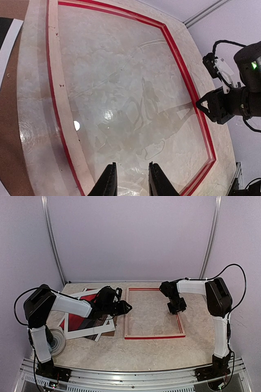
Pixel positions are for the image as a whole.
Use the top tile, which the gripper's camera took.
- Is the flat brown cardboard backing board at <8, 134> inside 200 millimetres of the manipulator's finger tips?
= yep
